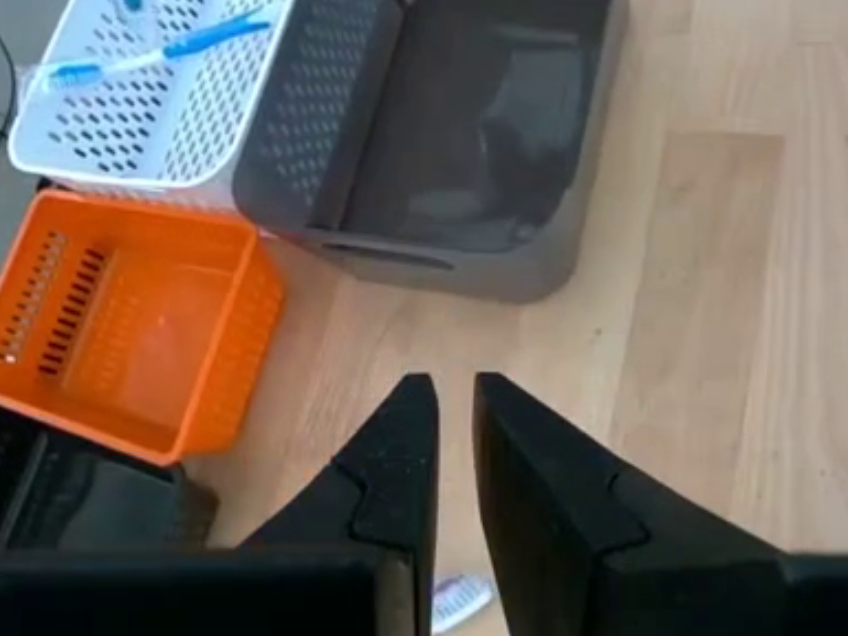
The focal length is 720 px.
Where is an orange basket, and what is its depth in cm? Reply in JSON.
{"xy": [117, 351], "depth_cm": 39.2}
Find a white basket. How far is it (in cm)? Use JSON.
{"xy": [133, 137], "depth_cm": 42.5}
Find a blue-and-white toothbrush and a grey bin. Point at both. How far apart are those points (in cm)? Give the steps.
Blue-and-white toothbrush: pixel (73, 75), depth ≈ 38.4 cm
Grey bin: pixel (415, 163), depth ≈ 36.5 cm
Offset in the image plane ≈ 19.0 cm
Depth offset = 38.4 − 36.5 = 1.9 cm
Total distance = √(offset in the image plane² + depth offset²) = √(19.0² + 1.9²) = 19.1 cm
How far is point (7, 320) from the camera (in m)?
0.372
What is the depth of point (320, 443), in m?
0.332
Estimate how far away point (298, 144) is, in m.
0.338
